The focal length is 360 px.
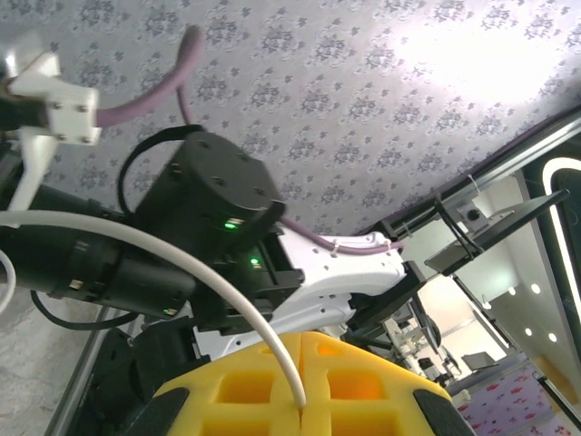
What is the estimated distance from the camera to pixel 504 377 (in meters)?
3.012

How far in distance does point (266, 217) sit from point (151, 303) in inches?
3.50

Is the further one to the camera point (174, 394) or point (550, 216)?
point (550, 216)

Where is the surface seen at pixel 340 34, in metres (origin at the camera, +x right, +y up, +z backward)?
(0.074, 0.294, -0.568)

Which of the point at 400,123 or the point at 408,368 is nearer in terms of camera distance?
the point at 400,123

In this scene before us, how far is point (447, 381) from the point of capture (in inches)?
131.15

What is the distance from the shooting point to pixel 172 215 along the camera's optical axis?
178 millimetres

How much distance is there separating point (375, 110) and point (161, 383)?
1.759 ft

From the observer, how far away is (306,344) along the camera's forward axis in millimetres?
81

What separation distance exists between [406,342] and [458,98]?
11.036 ft

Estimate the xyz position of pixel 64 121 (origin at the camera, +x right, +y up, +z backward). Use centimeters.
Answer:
(-9.4, 4.0, -14.4)

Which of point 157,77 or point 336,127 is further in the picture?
point 336,127

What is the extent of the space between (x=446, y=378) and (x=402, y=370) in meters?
3.855

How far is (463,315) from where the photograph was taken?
3795 mm

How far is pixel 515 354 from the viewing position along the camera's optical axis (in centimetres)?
309.2

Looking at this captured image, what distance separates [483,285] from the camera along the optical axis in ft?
14.118

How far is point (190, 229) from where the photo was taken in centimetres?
18.1

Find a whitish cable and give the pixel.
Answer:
(182, 252)
